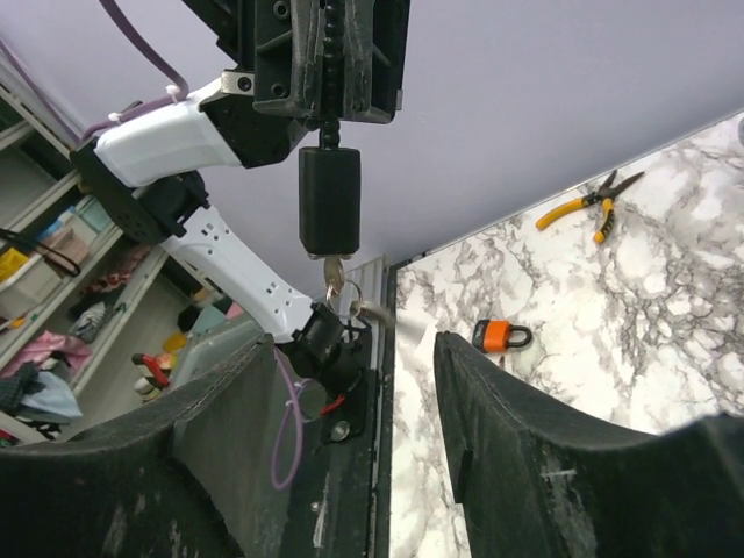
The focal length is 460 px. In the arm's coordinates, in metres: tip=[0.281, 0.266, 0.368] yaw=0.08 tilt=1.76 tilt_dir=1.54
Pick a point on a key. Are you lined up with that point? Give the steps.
Key: at (335, 279)
Spot straight below the gripper: below the image
Gap right in the image ≈ 0.002 m
Gap up in the image ≈ 0.012 m
Image right, in the arm's axes = (cos(yaw), sin(yaw)) = (cos(0.08), sin(0.08)) = (0.997, 0.080)
Image up, in the arm's axes = (-sin(yaw), cos(yaw)) = (-0.080, 0.997)
Move = gap right × image right + gap up × image up = 0.002 × (0.997, 0.080) + 0.012 × (-0.080, 0.997) = (0.001, 0.012) m
New position = tip + move = (0.281, 0.266) + (0.001, 0.012) = (0.282, 0.278) m
Length of the move = √(0.001² + 0.012²) = 0.012 m
Lined up (within 0.02 m)? 0.012 < 0.02, so yes
